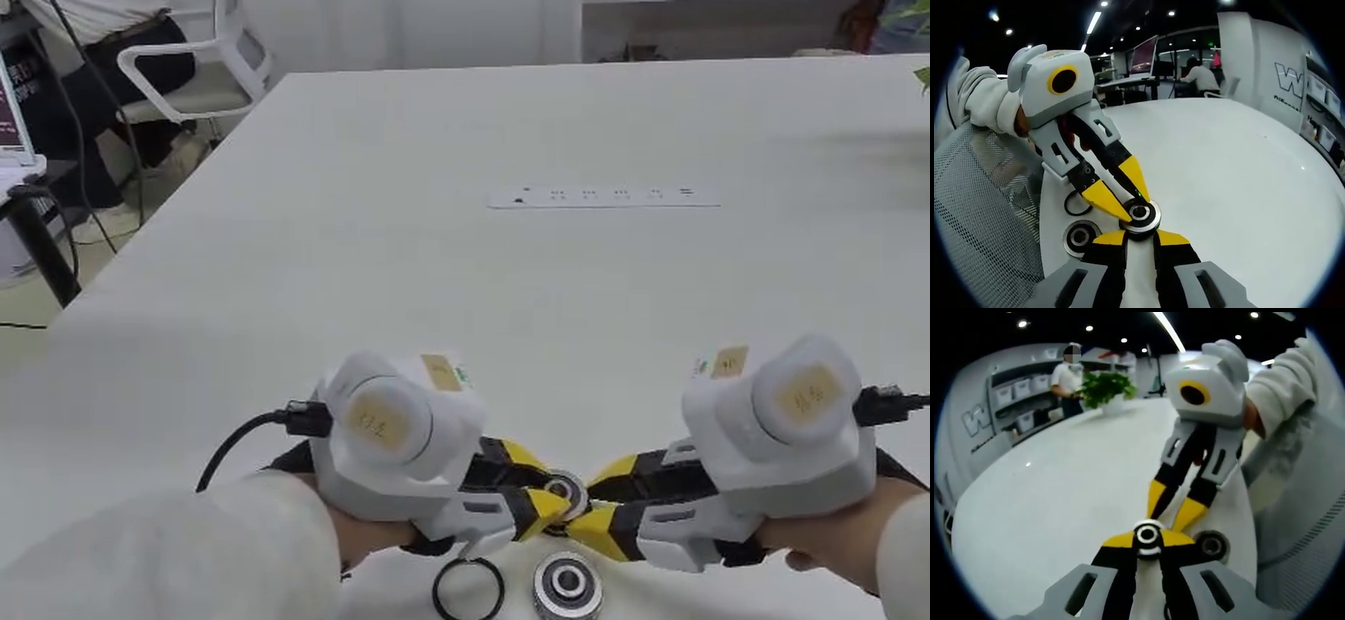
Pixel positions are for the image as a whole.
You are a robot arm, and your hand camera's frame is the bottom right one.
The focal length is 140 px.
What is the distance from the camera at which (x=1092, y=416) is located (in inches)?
35.00

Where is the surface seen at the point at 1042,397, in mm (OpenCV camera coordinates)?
(-1952, -1376, 1788)

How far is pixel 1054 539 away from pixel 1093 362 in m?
3.22

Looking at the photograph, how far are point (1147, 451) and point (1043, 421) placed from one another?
2.30 meters

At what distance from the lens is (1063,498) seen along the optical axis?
20.0 cm

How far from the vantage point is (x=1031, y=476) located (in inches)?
10.67

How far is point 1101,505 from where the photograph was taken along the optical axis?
18.6 cm

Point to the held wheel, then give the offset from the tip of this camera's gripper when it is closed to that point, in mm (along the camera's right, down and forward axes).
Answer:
(1148, 538), offset (1, 8, 4)

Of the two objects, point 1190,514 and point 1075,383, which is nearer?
point 1190,514

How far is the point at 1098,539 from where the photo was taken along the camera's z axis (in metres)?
0.14

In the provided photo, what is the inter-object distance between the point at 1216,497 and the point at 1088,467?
0.25m

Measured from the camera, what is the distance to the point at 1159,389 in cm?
179.4

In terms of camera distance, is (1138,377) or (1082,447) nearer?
(1082,447)

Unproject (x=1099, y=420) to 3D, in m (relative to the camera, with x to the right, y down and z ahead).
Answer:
(-0.259, -0.285, 0.720)

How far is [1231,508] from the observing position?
156mm

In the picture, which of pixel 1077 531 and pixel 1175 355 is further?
pixel 1175 355

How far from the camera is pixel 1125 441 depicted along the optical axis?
37.8 cm

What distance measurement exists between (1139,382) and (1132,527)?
5466 mm
